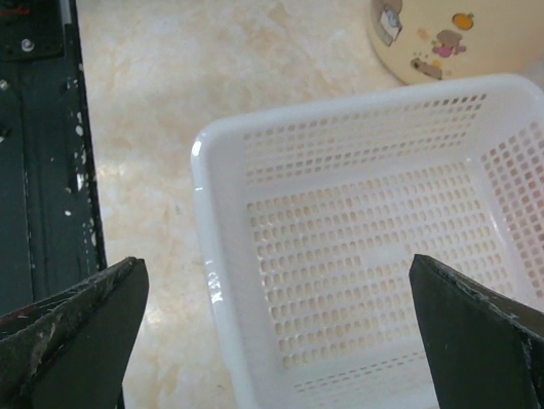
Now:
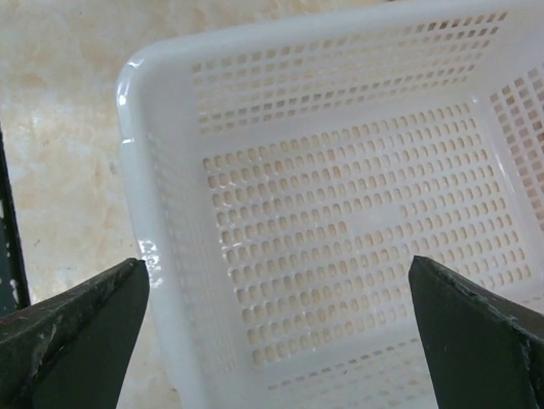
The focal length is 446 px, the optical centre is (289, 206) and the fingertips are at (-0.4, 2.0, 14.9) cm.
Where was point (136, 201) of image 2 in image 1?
[204, 233]
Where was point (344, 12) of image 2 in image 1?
[358, 95]
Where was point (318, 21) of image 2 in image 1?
[338, 102]
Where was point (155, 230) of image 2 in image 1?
[217, 256]
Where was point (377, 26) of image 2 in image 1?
[384, 105]
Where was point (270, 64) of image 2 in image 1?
[302, 133]
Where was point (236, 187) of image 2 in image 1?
[273, 226]
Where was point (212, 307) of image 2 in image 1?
[254, 320]
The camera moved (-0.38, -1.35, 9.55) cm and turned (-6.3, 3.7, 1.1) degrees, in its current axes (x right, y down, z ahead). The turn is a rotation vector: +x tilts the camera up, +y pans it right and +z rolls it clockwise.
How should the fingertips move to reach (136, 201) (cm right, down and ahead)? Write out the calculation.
Match in image 1: (204, 233)
Lens distortion: small
Without the rotation = (204, 233) rotated by (6.3, -3.7, -1.1) degrees = (174, 186)
Shift in x = 174 − 136 = 38 px
Pixels from centre = 174 − 289 = -115 px
Depth = (focal length × move right − pixels from centre × move ahead) ÷ shift = (446 × (-0.38) − (-115) × 9.55) ÷ 38 = (-169.48 − (-1098.25)) ÷ 38 = 928.77 ÷ 38 = 24.4 cm
Right of the camera = (x − centre x) × depth ÷ focal length = (136 − 289) × 24.4 ÷ 446 = -8.4 cm
Down from the camera = (y − centre y) × depth ÷ focal length = (201 − 206) × 24.4 ÷ 446 = -0.3 cm
From the fingertips = (right, down, depth) − fingertips = (-8.4, -0.3, 24.4) − (-0.4, 2.0, 14.9) = (-8.0, -2.3, 9.5) cm
If I closed now, would that point be between the fingertips? no
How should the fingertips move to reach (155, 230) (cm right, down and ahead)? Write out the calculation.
Match in image 1: (217, 256)
Lens distortion: small
Without the rotation = (217, 256) rotated by (6.3, -3.7, -1.1) degrees = (188, 209)
Shift in x = 188 − 155 = 33 px
Pixels from centre = 188 − 289 = -101 px
Depth = (focal length × move right − pixels from centre × move ahead) ÷ shift = (446 × (-0.38) − (-101) × 9.55) ÷ 33 = (-169.48 − (-964.55)) ÷ 33 = 795.07 ÷ 33 = 24.1 cm
Right of the camera = (x − centre x) × depth ÷ focal length = (155 − 289) × 24.1 ÷ 446 = -7.2 cm
Down from the camera = (y − centre y) × depth ÷ focal length = (230 − 206) × 24.1 ÷ 446 = 1.3 cm
From the fingertips = (right, down, depth) − fingertips = (-7.2, 1.3, 24.1) − (-0.4, 2.0, 14.9) = (-6.8, -0.7, 9.2) cm
If I closed now, would that point be between the fingertips? no
